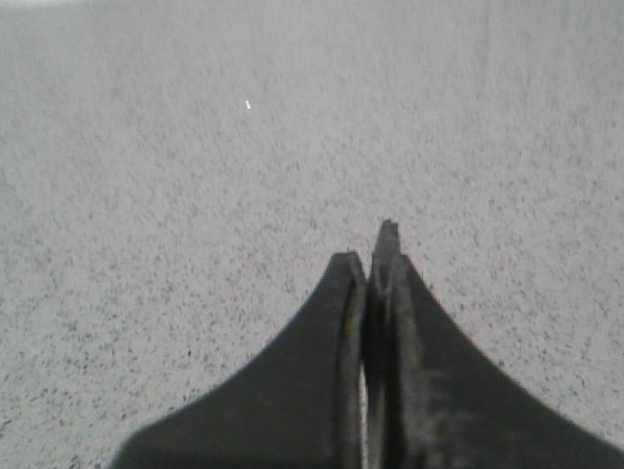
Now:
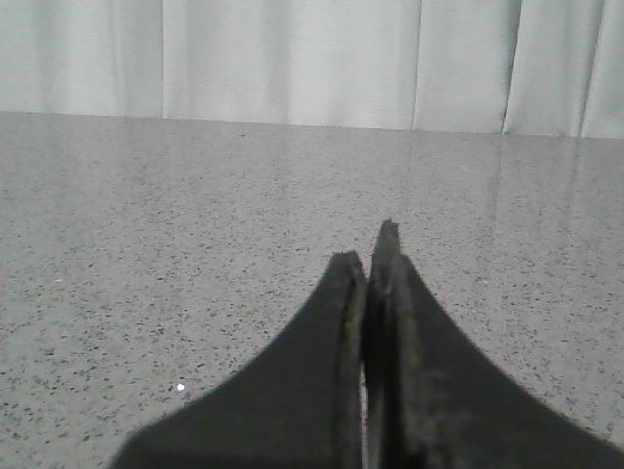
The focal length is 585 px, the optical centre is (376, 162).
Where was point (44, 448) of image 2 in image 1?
[89, 431]
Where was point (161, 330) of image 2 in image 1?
[171, 287]
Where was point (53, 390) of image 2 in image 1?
[84, 369]
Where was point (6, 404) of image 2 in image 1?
[46, 391]
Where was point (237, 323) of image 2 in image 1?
[240, 269]
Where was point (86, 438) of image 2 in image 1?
[123, 417]
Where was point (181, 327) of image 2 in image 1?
[188, 281]
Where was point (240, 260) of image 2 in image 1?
[233, 189]
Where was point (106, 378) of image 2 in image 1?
[130, 349]
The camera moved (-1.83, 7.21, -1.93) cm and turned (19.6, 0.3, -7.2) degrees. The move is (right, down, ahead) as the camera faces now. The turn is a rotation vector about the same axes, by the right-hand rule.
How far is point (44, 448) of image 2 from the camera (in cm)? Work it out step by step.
Same point in image 1: (89, 431)
Lens distortion: small
Without the rotation = (89, 431) rotated by (-19.6, -0.3, 7.2) degrees = (-42, 679)
Disparity in y = 679 - 448 = 231 px
Pixels from centre = 679 - 162 = 517 px
Depth = (focal length · move down - pixels from centre · move ahead) / disparity = (585 · 7.21 - 517 · (-1.93)) / 231 = (4217.85 - (-997.81)) / 231 = 5215.66 / 231 = 22.6 cm
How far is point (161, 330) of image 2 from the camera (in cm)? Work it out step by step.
Same point in image 1: (171, 287)
Lens distortion: small
Without the rotation = (171, 287) rotated by (-19.6, -0.3, 7.2) degrees = (109, 489)
Disparity in y = 489 - 330 = 159 px
Pixels from centre = 489 - 162 = 327 px
Depth = (focal length · move down - pixels from centre · move ahead) / disparity = (585 · 7.21 - 327 · (-1.93)) / 159 = (4217.85 - (-631.11)) / 159 = 4848.96 / 159 = 30.5 cm
